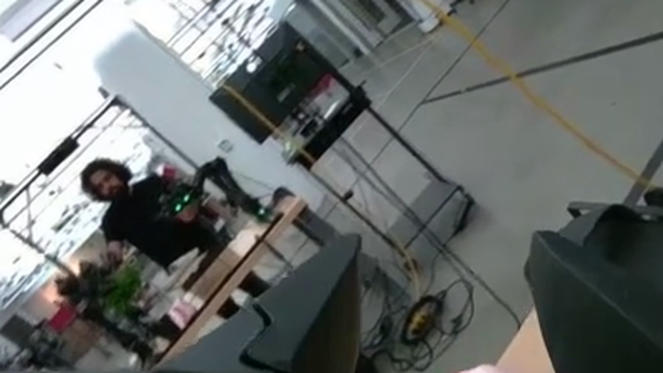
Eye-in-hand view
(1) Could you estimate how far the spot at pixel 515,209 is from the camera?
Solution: The spot at pixel 515,209 sits about 273 cm away.
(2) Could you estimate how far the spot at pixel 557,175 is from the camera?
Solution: The spot at pixel 557,175 sits about 262 cm away.
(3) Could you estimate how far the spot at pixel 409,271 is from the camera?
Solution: The spot at pixel 409,271 sits about 306 cm away.
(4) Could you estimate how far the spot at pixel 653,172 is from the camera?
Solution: The spot at pixel 653,172 sits about 210 cm away.
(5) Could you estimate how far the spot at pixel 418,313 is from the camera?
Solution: The spot at pixel 418,313 sits about 273 cm away.
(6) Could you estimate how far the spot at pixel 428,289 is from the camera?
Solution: The spot at pixel 428,289 sits about 286 cm away.
